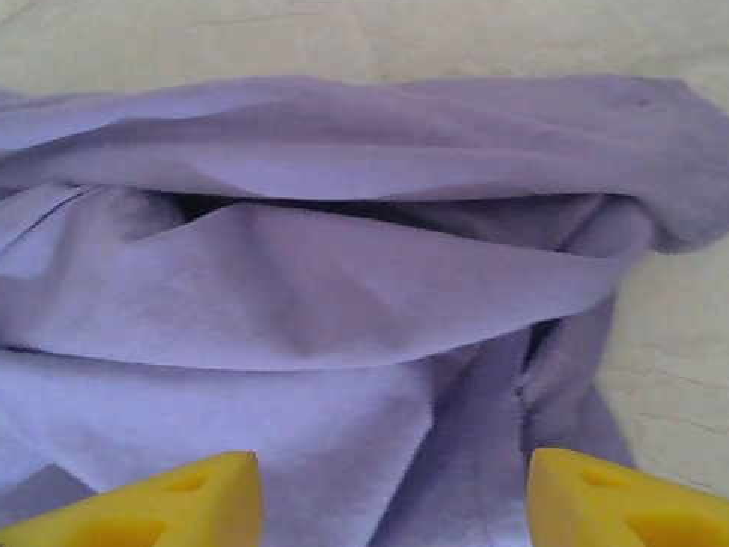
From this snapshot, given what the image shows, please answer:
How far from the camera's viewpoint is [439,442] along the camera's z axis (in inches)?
8.18

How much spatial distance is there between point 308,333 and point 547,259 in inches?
2.77

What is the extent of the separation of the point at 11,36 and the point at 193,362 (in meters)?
0.234

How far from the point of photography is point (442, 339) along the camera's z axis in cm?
16.3

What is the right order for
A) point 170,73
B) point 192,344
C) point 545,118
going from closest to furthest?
1. point 192,344
2. point 545,118
3. point 170,73

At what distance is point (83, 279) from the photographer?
17.1 centimetres

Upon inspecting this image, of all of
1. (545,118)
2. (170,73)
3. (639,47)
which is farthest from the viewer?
(170,73)

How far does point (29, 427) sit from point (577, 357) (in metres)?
0.183

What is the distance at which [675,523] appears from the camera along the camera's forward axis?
0.231 feet

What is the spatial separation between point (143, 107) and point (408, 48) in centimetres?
12.0

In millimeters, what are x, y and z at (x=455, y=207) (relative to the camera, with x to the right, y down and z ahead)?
(31, -22, 199)

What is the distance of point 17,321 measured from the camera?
17.6 cm

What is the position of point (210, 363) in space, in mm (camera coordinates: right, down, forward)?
(-43, 25, 169)

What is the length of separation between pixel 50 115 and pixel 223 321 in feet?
0.277

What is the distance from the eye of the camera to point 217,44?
27.0 cm

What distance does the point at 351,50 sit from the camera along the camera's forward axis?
254 millimetres

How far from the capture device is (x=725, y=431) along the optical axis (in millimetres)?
214

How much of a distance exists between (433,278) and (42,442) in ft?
0.434

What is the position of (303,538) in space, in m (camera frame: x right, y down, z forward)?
(-0.020, 0.086, 0.194)

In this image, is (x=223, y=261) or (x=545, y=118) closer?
(x=223, y=261)

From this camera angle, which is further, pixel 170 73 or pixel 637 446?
pixel 170 73

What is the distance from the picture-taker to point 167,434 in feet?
0.610
